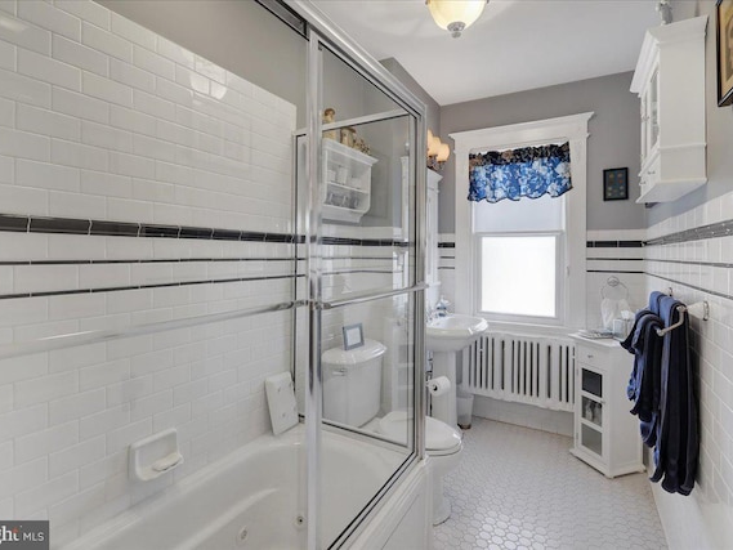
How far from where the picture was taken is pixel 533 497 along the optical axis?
7.65ft

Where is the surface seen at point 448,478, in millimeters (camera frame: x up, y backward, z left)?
(-1270, -2536, -515)

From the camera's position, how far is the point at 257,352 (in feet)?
6.49

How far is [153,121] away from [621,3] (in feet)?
7.96

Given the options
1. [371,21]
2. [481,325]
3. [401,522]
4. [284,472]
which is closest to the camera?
[401,522]

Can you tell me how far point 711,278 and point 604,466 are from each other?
1.78m

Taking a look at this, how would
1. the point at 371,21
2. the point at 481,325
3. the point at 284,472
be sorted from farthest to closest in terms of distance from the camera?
1. the point at 481,325
2. the point at 371,21
3. the point at 284,472

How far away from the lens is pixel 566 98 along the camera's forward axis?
10.3 ft

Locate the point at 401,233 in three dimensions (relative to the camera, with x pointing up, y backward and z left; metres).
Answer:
(0.19, -1.87, -0.16)

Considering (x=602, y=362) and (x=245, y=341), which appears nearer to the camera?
(x=245, y=341)

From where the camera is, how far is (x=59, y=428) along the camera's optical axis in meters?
1.26

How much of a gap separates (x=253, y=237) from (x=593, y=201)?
2.56m

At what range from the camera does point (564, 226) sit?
3218mm

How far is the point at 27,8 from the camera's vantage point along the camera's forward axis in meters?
1.13

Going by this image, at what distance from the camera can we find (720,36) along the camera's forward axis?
4.16ft

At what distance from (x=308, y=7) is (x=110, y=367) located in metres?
1.29

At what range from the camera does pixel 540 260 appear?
11.0 feet

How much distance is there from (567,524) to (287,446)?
1508 millimetres

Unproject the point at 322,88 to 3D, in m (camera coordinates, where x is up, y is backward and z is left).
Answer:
(0.58, -1.28, 0.14)

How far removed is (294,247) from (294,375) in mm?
642

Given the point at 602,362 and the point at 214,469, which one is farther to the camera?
the point at 602,362

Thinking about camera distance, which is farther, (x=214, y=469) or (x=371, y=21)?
(x=371, y=21)

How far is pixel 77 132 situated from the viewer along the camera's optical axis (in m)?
1.26
